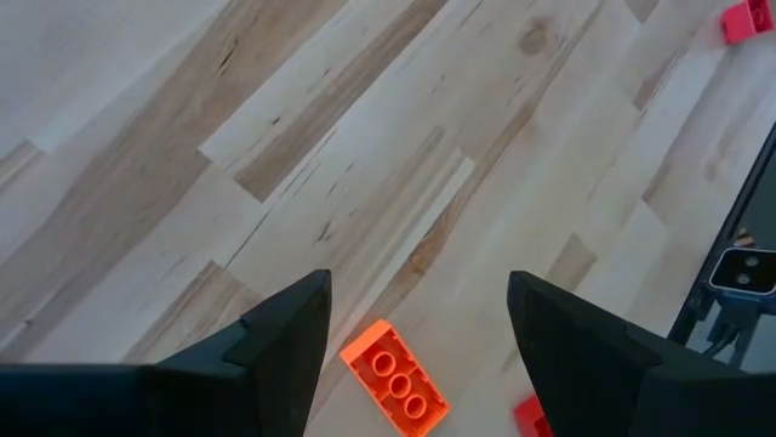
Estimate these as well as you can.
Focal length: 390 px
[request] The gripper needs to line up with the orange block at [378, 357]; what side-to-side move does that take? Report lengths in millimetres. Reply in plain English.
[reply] Compared with the fingertips, the orange block at [378, 357] sits off to the side by 17 mm to the left.
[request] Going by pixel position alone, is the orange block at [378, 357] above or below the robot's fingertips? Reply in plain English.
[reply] In the image, the orange block at [378, 357] is below the robot's fingertips.
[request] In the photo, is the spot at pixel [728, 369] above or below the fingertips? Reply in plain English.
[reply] The spot at pixel [728, 369] appears below the fingertips in the photo.
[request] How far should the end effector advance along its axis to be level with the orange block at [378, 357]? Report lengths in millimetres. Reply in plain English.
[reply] To be level with the orange block at [378, 357], the gripper must still advance 82 mm.
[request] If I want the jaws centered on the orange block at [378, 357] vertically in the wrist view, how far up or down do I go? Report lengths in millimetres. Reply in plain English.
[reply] In the wrist view, the vertical jog that puts the tool tip in line with the orange block at [378, 357] is 89 mm down.
